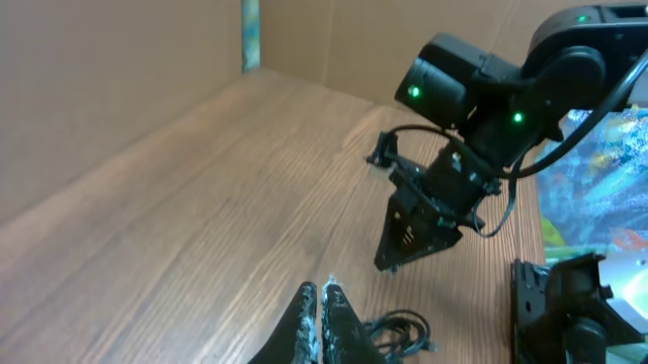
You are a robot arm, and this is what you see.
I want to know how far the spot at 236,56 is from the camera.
887 mm

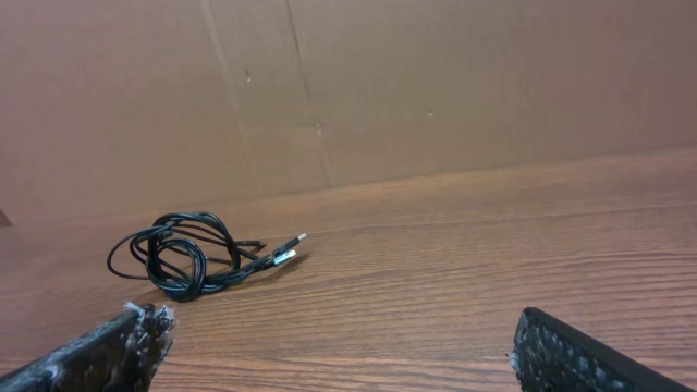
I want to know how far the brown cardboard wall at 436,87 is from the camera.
557 mm

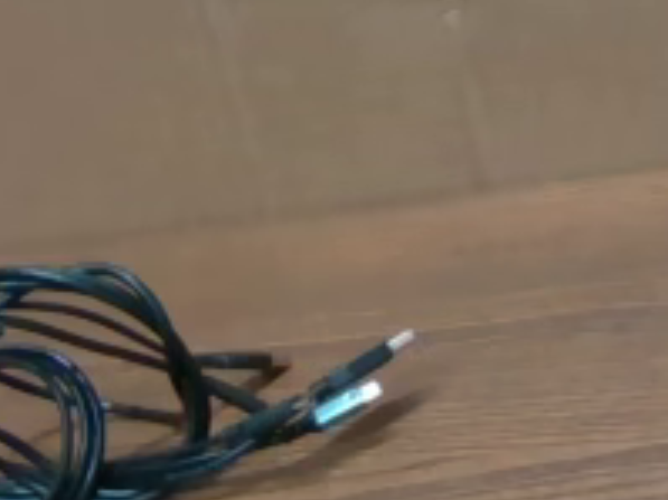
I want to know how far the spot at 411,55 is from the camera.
634 mm

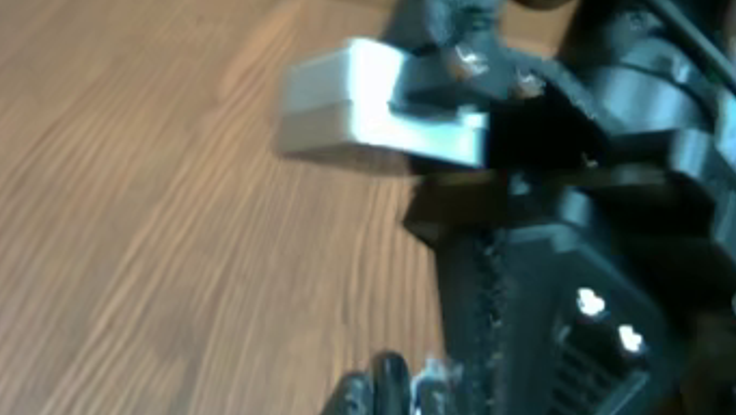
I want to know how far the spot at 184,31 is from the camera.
766 mm

